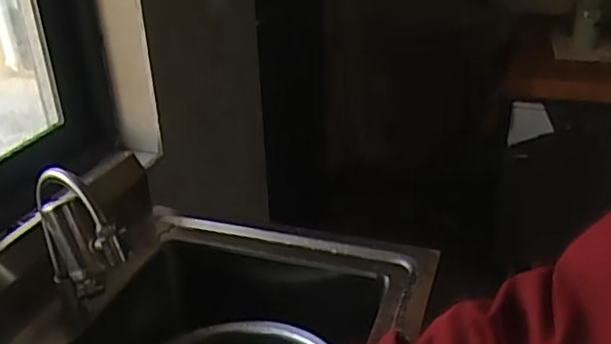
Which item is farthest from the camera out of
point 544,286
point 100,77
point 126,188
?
point 100,77

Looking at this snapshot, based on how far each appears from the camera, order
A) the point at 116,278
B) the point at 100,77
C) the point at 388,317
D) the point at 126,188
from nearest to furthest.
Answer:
the point at 388,317
the point at 116,278
the point at 126,188
the point at 100,77

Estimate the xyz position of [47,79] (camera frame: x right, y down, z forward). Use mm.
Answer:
(-531, -191, 1282)

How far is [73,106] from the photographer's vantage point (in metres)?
1.264

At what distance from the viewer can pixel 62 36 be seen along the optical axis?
1.200 metres

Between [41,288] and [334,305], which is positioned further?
[334,305]

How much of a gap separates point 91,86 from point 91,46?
81 millimetres

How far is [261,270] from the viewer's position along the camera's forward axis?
1181 millimetres

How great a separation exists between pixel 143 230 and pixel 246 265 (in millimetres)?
204

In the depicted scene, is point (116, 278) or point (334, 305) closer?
point (116, 278)

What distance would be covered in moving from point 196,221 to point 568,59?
127.2cm

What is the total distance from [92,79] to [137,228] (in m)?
0.340

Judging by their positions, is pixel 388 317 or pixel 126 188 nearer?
pixel 388 317

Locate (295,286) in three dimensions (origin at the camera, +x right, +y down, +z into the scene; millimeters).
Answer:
(-19, 225, 1218)

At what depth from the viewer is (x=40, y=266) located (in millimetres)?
959

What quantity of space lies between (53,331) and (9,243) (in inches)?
5.95

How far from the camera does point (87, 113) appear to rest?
128.1cm

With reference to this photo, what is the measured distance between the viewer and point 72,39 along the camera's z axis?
1219 mm

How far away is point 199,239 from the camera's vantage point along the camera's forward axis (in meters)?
1.129

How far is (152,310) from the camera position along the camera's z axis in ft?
3.938

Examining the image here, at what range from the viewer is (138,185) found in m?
1.159

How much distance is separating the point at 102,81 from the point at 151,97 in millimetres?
122

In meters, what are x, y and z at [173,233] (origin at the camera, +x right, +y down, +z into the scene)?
(-0.243, 0.113, 1.147)
